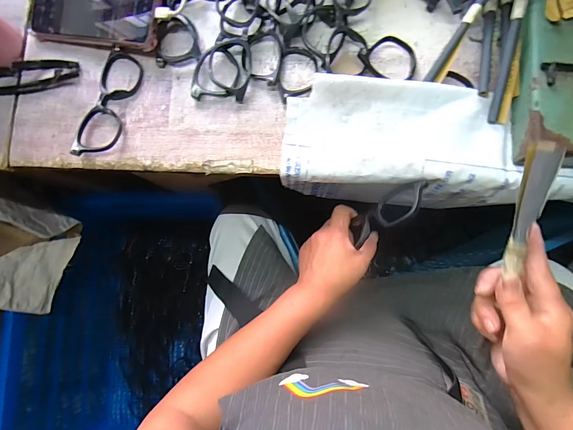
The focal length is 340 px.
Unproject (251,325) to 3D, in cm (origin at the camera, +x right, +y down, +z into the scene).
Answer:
(-3.8, 12.0, 37.0)

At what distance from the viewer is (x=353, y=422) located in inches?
7.98

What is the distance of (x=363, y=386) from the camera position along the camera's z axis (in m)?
0.253

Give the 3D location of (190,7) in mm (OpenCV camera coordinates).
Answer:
(-115, -249, 410)

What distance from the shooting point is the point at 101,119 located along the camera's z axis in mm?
398

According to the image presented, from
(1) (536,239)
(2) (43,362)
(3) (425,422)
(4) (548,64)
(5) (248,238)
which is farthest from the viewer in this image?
(2) (43,362)

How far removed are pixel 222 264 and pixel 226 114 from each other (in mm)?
262

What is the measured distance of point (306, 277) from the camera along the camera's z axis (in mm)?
397

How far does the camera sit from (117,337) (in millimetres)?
1057

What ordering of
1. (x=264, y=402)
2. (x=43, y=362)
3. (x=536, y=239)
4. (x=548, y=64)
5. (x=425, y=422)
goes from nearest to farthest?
(x=425, y=422)
(x=264, y=402)
(x=536, y=239)
(x=548, y=64)
(x=43, y=362)

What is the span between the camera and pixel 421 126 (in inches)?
14.26

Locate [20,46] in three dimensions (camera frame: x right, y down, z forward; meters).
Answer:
(-0.327, -0.207, 0.421)

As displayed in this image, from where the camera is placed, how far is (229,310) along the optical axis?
0.496m

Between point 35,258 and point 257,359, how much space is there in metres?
0.673

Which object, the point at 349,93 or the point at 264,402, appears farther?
the point at 349,93

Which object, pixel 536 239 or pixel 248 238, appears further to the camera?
pixel 248 238

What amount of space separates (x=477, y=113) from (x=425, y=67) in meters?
0.077

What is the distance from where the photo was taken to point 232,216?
2.003 feet

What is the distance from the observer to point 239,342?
354mm

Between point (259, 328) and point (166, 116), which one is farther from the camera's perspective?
point (166, 116)

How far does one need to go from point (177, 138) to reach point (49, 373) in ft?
2.555

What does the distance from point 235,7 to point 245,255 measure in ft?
1.120

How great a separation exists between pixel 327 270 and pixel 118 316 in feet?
2.979
